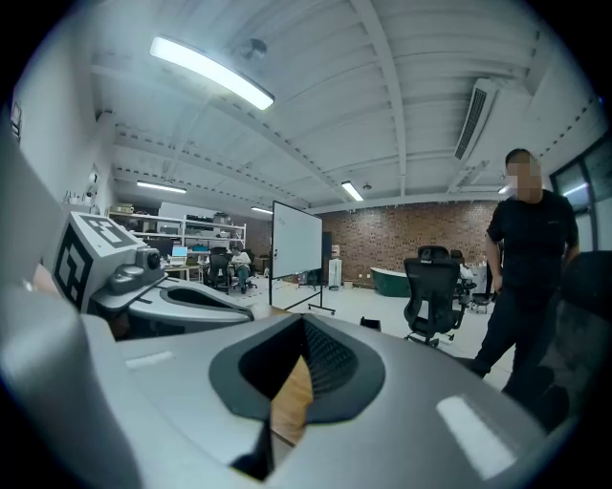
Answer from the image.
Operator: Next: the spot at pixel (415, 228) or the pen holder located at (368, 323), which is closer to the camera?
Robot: The pen holder located at (368, 323).
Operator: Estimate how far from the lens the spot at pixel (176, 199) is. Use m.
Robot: 3.720 meters.
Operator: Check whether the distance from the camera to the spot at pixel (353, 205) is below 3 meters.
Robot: No.
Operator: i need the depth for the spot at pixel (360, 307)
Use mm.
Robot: 2742 millimeters.
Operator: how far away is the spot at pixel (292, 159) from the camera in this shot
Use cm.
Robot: 265.5 centimeters.
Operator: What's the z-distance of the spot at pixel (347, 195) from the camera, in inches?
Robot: 170.9 inches.
